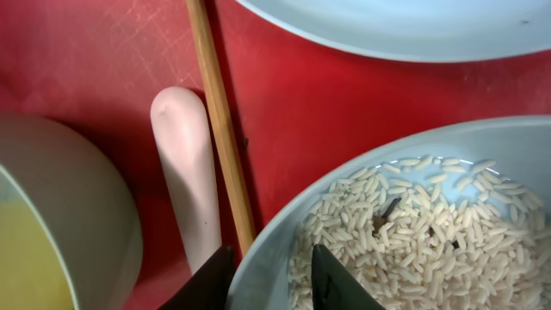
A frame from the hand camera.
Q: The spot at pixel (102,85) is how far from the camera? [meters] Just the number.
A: 0.114
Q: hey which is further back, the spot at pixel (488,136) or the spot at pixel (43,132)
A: spot at pixel (43,132)
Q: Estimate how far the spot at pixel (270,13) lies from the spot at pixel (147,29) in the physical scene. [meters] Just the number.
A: 0.053
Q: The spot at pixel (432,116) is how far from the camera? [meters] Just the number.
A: 0.093
